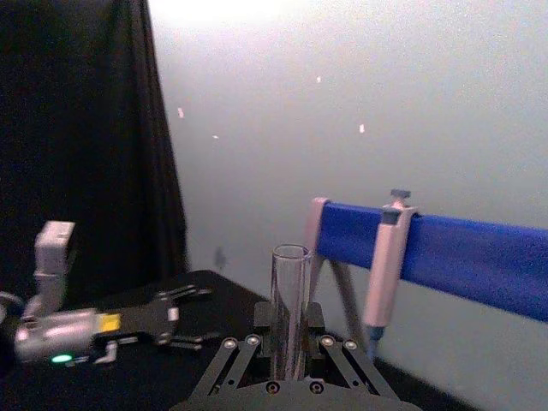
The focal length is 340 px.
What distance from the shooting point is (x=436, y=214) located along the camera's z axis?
0.429 m

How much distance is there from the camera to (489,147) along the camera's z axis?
1.205 feet

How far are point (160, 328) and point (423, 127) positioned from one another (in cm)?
41.6

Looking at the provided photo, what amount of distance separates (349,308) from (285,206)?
23.9 centimetres

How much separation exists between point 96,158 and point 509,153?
0.943m

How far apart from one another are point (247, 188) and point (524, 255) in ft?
1.843

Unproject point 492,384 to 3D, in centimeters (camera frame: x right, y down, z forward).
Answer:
(27.1, 21.9, 41.0)

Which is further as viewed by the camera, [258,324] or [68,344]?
[68,344]

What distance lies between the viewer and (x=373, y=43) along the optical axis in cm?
45.4

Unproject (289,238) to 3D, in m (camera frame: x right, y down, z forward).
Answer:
(0.036, 0.065, 0.670)

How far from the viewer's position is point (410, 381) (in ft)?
1.571

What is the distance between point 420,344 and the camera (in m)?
0.478

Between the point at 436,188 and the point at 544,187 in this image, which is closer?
the point at 544,187

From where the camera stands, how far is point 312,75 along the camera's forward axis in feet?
1.810

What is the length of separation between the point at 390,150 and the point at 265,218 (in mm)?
334

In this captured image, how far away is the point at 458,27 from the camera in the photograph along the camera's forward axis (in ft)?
1.216

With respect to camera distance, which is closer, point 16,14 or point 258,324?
point 258,324

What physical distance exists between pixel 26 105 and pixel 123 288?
0.550 meters

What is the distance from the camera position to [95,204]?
3.077ft

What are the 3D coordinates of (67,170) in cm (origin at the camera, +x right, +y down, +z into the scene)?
(-54.3, -9.3, 88.9)

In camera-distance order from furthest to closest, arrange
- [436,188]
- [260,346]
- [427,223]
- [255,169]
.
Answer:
[255,169], [436,188], [427,223], [260,346]

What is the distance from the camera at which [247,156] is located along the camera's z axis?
2.413 feet

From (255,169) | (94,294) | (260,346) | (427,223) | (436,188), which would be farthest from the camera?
(94,294)
